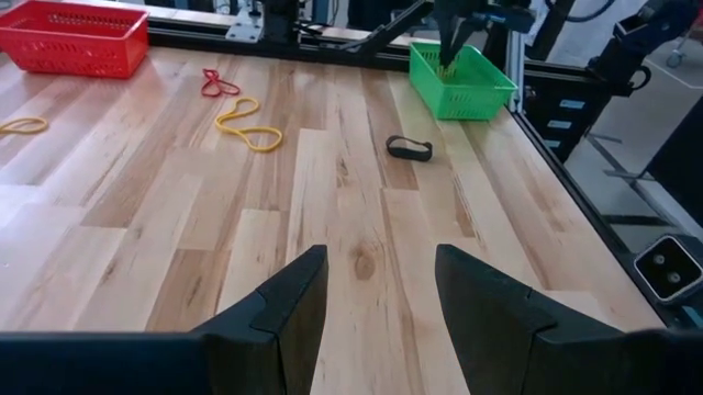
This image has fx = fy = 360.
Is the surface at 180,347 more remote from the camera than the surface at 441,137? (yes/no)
No.
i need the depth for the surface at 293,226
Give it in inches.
12.6 inches.
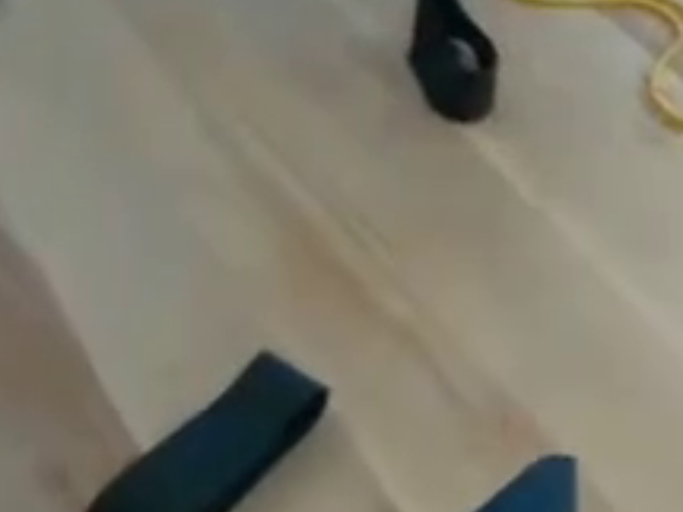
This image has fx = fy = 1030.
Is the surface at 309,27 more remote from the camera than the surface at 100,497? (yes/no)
Yes.
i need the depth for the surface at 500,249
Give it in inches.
12.2 inches.
